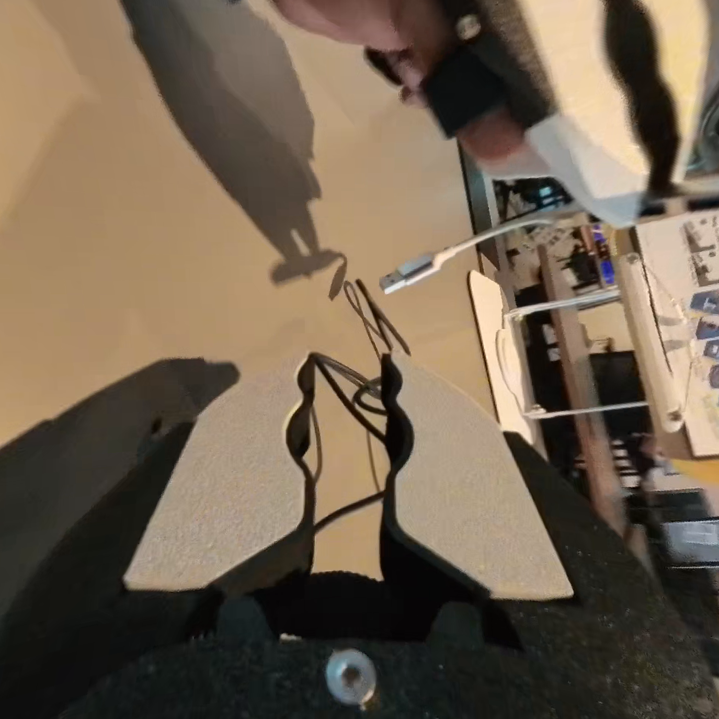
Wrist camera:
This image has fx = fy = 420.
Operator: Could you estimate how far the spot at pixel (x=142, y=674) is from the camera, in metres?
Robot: Roughly 0.05 m from the viewpoint.
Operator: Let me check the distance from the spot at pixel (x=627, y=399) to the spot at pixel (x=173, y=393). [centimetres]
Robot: I get 298 cm.
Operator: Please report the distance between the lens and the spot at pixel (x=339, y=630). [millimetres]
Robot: It's about 187 mm away.
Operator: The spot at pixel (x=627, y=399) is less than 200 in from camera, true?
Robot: yes
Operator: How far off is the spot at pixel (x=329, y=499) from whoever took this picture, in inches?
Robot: Maybe 8 in.
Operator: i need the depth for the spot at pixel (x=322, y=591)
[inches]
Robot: It's about 7 in away.
